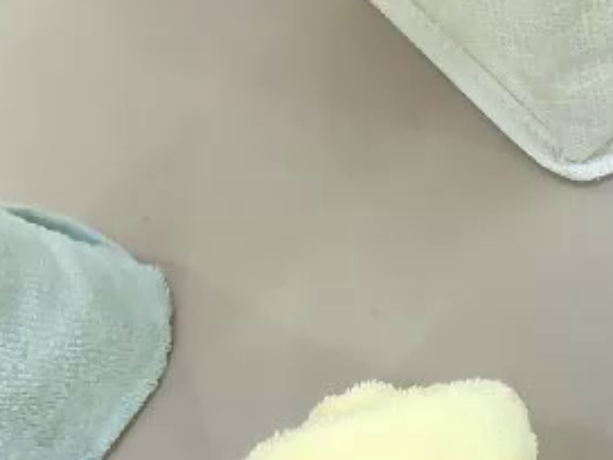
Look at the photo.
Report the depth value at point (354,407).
About 193 mm
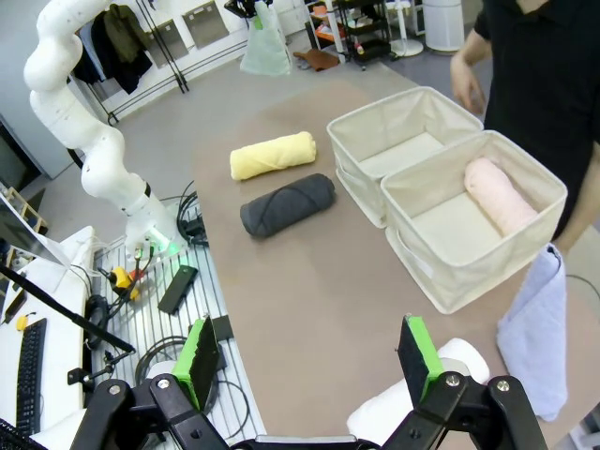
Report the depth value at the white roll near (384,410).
About 407 mm
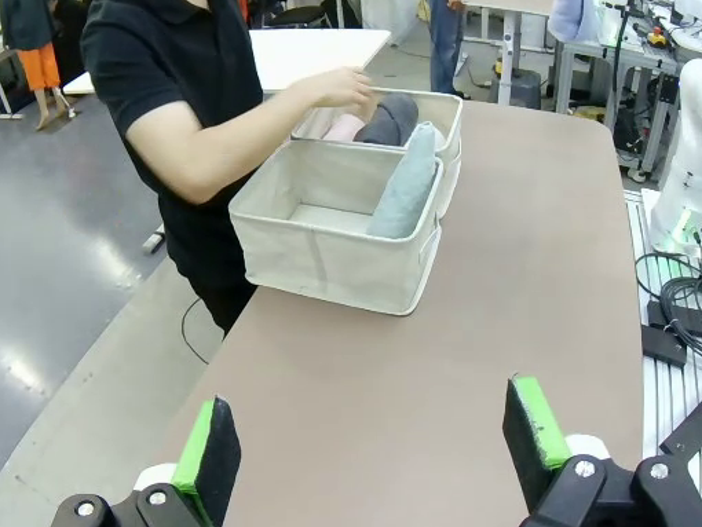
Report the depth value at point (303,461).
About 563 mm
